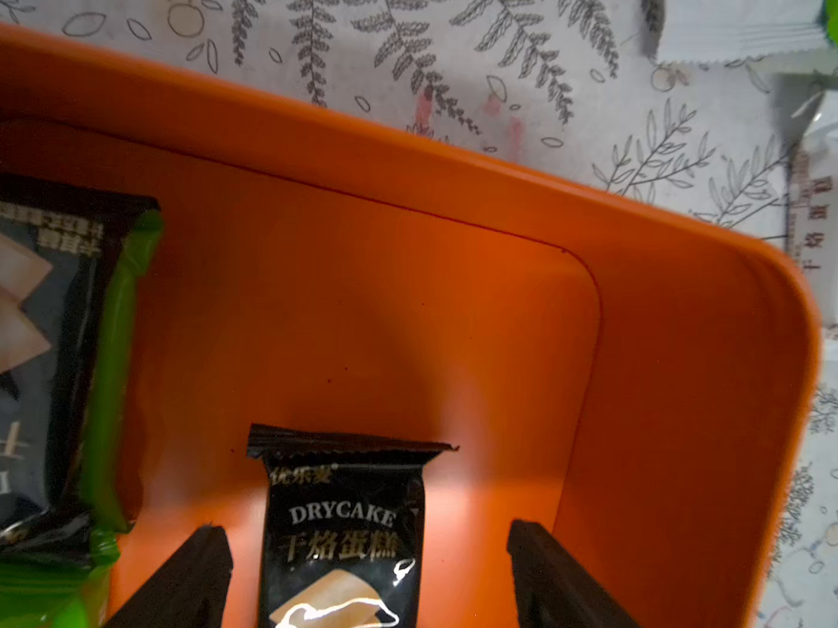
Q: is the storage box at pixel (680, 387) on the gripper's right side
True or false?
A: True.
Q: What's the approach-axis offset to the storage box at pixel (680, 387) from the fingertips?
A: Roughly 14 mm ahead of the tips.
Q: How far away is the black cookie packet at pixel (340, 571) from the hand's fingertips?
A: Close to 18 mm.
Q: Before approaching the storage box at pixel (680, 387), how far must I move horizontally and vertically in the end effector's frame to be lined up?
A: It's 73 mm right and 32 mm up.
